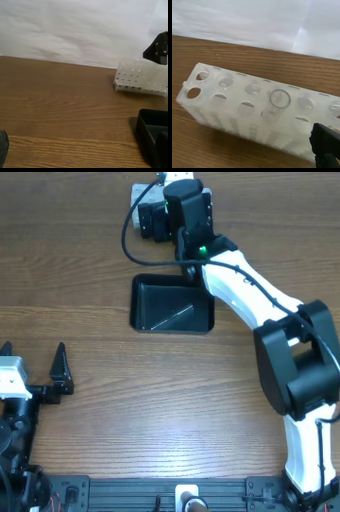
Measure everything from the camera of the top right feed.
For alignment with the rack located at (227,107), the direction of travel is left.
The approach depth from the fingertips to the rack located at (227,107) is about 6.0 centimeters.
